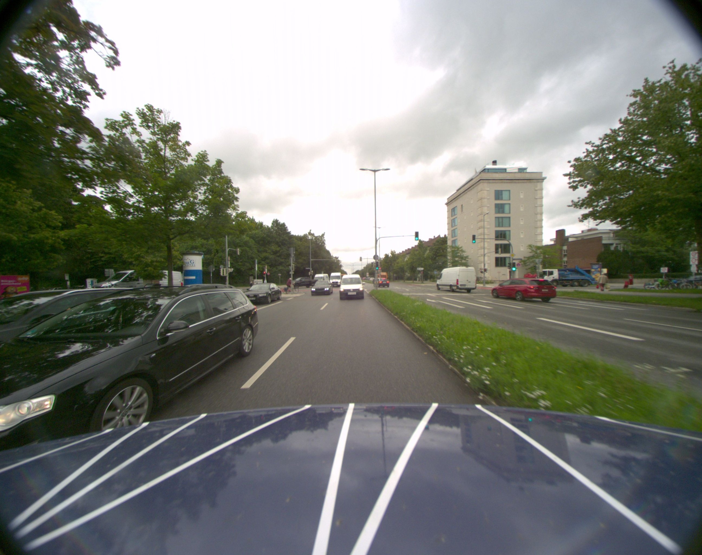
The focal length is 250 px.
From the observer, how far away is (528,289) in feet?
48.1

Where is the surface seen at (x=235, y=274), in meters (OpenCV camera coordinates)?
(-23.61, -1.11, 49.71)

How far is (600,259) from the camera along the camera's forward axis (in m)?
51.0

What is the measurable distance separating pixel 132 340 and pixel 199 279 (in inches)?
756

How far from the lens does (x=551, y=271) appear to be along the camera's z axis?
39440mm

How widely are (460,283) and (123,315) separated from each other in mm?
24427

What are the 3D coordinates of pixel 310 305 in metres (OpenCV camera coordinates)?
(-2.63, 1.56, 15.51)

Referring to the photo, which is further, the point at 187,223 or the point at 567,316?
the point at 187,223

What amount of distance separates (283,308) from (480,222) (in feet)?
169

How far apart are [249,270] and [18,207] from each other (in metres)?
41.4

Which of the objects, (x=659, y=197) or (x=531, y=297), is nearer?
(x=659, y=197)

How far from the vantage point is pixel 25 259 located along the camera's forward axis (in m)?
11.3

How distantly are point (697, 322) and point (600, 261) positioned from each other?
57711 millimetres

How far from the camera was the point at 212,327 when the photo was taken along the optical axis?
3.95m

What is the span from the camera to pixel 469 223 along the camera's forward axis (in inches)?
2264

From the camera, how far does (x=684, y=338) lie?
6.35 m

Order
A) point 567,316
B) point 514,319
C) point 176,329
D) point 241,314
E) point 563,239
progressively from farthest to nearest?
point 563,239, point 567,316, point 514,319, point 241,314, point 176,329

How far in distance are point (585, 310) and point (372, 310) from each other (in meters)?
10.1

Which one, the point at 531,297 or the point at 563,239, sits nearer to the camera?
the point at 531,297

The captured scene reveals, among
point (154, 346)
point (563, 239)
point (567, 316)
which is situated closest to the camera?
point (154, 346)

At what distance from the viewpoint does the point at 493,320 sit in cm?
875

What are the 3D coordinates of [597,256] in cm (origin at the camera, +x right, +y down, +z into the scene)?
(5351, -515, 5392)

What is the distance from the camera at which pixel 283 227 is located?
62.3m
